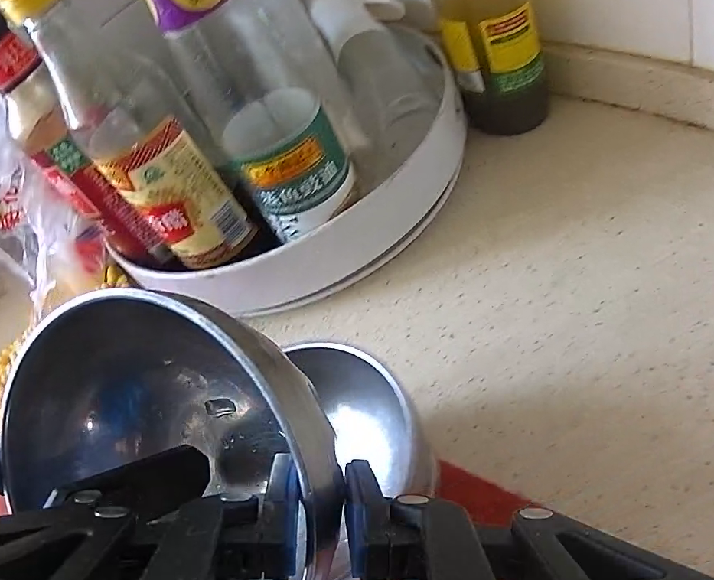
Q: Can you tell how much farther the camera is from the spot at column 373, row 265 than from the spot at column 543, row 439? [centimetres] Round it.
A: 10
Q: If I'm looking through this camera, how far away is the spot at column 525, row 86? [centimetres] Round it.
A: 37
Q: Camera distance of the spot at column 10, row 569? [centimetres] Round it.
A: 6
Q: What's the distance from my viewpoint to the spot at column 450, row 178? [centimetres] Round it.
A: 38
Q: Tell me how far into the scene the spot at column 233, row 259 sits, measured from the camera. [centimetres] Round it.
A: 35
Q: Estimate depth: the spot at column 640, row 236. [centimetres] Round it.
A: 32
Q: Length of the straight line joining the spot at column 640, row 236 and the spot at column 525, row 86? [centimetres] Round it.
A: 13
